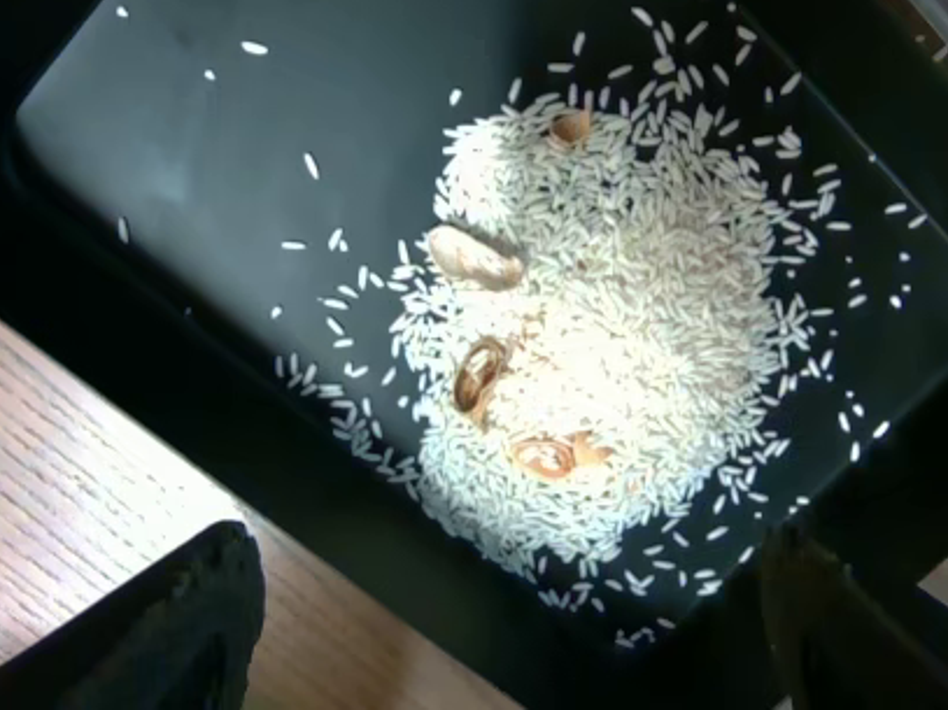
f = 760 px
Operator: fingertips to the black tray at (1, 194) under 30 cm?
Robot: yes
